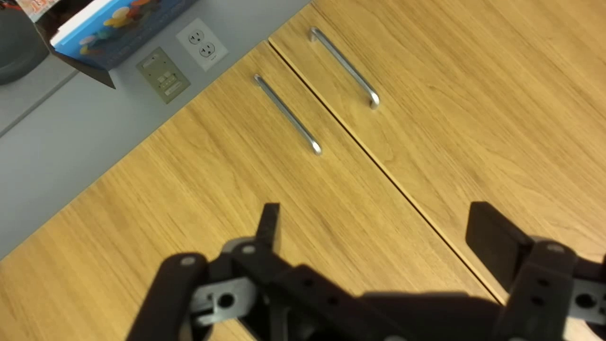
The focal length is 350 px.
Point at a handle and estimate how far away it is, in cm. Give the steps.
Pixel: (288, 114)
Endpoints: (256, 74), (321, 153)
Apparent size = sqrt((321 - 256)^2 + (153 - 74)^2) = 102 px
Real size ≈ 11.4 cm
Depth = focal length * real size / apparent size = 350 * 11.4 / 102 = 39.1 cm
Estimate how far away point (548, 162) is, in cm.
34.1
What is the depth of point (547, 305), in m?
0.083
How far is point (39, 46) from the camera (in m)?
0.760
